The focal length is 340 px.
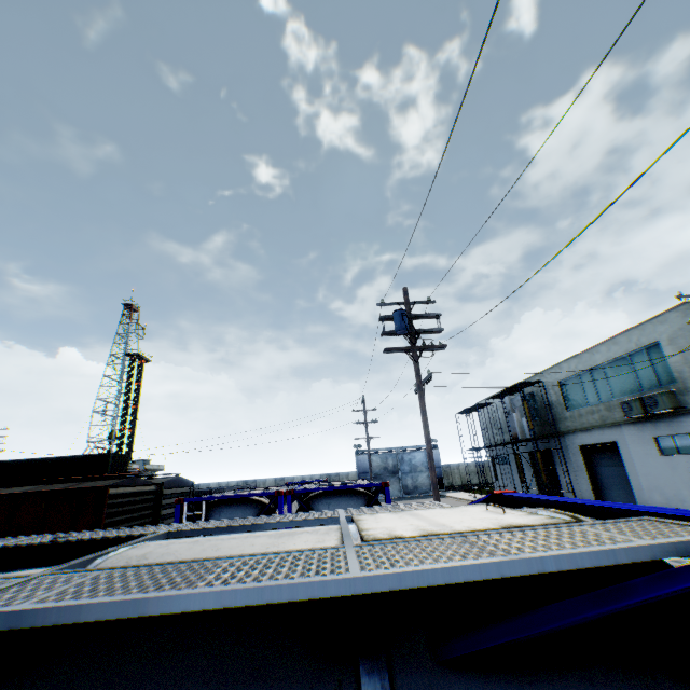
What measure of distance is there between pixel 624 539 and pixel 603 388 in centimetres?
2625

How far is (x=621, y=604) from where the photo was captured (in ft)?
4.44

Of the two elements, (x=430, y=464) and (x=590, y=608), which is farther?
(x=430, y=464)

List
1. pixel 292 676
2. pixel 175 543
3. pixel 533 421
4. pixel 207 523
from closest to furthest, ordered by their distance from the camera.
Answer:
pixel 292 676, pixel 175 543, pixel 207 523, pixel 533 421

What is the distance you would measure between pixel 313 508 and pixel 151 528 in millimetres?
7034

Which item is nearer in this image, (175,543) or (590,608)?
(590,608)

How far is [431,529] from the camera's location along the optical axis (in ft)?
7.03

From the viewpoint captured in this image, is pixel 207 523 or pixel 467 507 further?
pixel 207 523

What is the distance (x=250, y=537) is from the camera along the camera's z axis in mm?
2457

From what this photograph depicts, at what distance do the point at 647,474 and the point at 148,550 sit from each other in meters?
26.2

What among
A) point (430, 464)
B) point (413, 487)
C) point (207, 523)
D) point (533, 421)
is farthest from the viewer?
point (413, 487)

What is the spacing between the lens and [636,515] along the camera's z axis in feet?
6.88

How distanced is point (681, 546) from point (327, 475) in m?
48.0

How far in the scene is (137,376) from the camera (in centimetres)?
6172

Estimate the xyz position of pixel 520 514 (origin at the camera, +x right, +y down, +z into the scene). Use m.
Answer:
(1.24, 1.21, 2.45)

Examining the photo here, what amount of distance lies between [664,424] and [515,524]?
23.2 m

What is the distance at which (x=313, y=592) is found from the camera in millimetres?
1292

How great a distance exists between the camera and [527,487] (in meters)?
30.3

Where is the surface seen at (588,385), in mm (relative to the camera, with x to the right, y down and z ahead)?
(16780, 2791, 23812)

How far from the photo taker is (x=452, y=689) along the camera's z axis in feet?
4.38

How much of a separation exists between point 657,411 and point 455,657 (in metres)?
23.0

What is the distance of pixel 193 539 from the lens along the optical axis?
2580mm

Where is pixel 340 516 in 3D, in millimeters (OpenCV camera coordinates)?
(-44, 1556, 3121)
